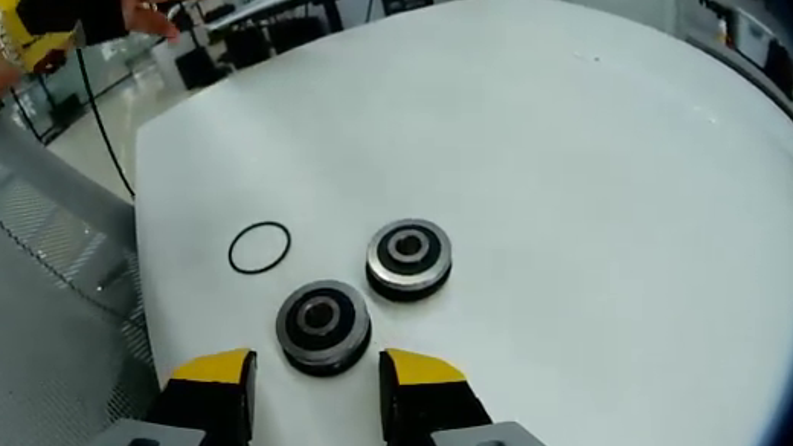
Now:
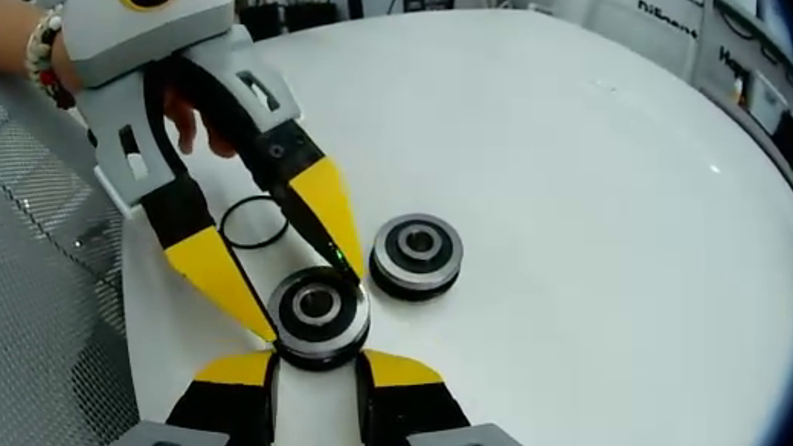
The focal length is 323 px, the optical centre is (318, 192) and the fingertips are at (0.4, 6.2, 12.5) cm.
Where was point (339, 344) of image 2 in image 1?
[343, 350]
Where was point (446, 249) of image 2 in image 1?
[434, 249]
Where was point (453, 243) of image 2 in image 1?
[441, 242]
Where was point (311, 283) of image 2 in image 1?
[312, 297]
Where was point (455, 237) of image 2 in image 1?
[442, 236]
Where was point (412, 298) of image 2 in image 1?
[407, 299]
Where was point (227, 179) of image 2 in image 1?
[231, 210]
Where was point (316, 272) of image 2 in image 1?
[316, 286]
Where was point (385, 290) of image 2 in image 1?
[382, 295]
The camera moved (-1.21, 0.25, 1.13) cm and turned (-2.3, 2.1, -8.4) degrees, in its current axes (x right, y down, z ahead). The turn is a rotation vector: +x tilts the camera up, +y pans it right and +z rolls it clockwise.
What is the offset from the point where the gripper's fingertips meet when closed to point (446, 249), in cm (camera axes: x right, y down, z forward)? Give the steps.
Match in image 1: (434, 249)
Lens distortion: small
Without the rotation = (434, 249) rotated by (2.3, -2.1, 8.4) degrees = (412, 250)
Shift in x = 412 - 446 = -34 px
Pixels from centre = 412 - 318 = 94 px
Depth = (focal length · move right - pixels from centre · move ahead) / shift = (323 · (-1.21) - 94 · 1.13) / (-34) = (-390.83 - 106.22) / (-34) = -497.05 / (-34) = 14.6 cm
Right of the camera ≈ 6.2 cm
Down from the camera ≈ 2.8 cm
Offset = (right, down, depth) - fingertips = (6.2, 2.8, 14.6) - (0.4, 6.2, 12.5) = (5.8, -3.4, 2.1) cm
Is that point where the fingertips would close? no
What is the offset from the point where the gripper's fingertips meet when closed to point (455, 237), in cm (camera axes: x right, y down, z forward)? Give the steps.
Match in image 1: (442, 236)
Lens distortion: small
Without the rotation = (442, 236) rotated by (2.3, -2.1, 8.4) degrees = (421, 239)
Shift in x = 421 - 455 = -34 px
Pixels from centre = 421 - 318 = 103 px
Depth = (focal length · move right - pixels from centre · move ahead) / shift = (323 · (-1.21) - 103 · 1.13) / (-34) = (-390.83 - 116.39) / (-34) = -507.22 / (-34) = 14.9 cm
Right of the camera ≈ 6.8 cm
Down from the camera ≈ 2.2 cm
Offset = (right, down, depth) - fingertips = (6.8, 2.2, 14.9) - (0.4, 6.2, 12.5) = (6.4, -4.0, 2.4) cm
Is that point where the fingertips would close? no
